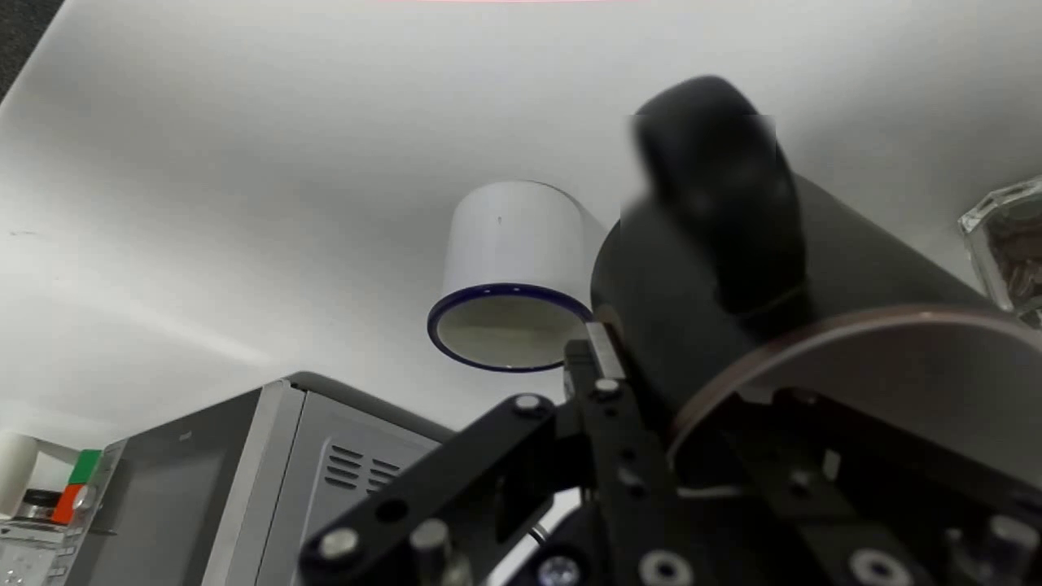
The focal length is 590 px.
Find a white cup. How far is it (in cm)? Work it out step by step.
Pixel: (518, 236)
Endpoints: (493, 371), (540, 183)
Size in the image = √((540 - 493)² + (371 - 183)²) = 194 px
Actual size ≈ 10.7 cm
Distance from the camera = focal length · actual size / size in the image = 590 · 10.7 / 194 = 32.5 cm
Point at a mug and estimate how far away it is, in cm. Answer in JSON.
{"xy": [862, 251], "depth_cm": 13.3}
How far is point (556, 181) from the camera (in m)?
0.324
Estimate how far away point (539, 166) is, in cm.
31.6
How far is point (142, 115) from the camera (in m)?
0.297
